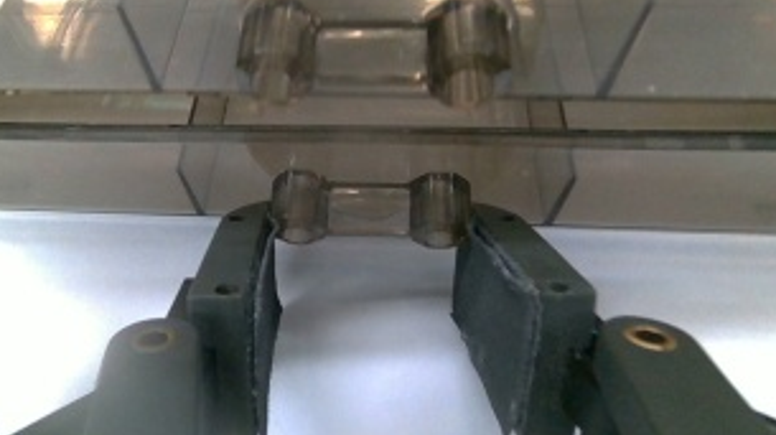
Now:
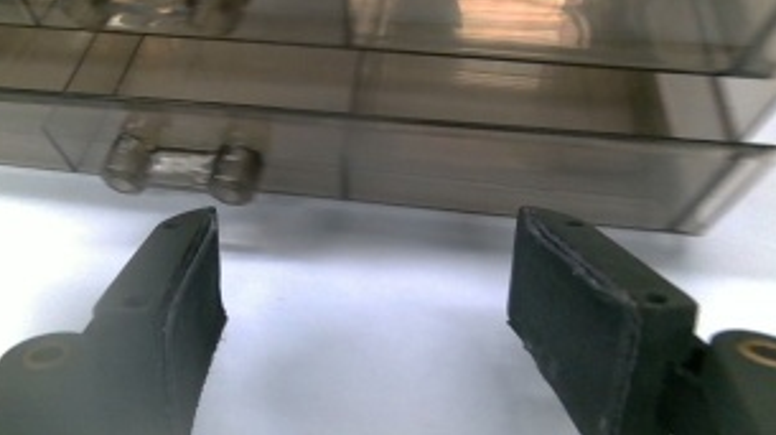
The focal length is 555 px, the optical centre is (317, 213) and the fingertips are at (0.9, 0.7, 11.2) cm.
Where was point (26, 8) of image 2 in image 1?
[147, 74]
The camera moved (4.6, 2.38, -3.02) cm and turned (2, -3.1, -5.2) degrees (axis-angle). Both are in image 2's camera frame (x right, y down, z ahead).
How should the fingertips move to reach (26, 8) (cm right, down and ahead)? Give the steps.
Same point in image 1: (147, 74)
Lens distortion: small
Corrected for the turn = (147, 74) rotated by (-2, 3.1, 5.2) degrees = (193, 83)
Shift in x = 193 - 26 = 167 px
Pixels from centre = 193 - 317 = -124 px
Depth = (focal length * move right - pixels from centre * move ahead) / shift = (555 * 4.6 - (-124) * (-3.02)) / 167 = (2553 - 374.48) / 167 = 2178.52 / 167 = 13.0 cm
Right of the camera = (x - centre x) * depth / focal length = (26 - 317) * 13.0 / 555 = -6.8 cm
Down from the camera = (y - centre y) * depth / focal length = (8 - 213) * 13.0 / 555 = -4.8 cm
From the fingertips = (right, down, depth) - fingertips = (-6.8, -4.8, 13.0) - (0.9, 0.7, 11.2) = (-7.7, -5.5, 1.8) cm
If I closed now, would that point be between the fingertips? no
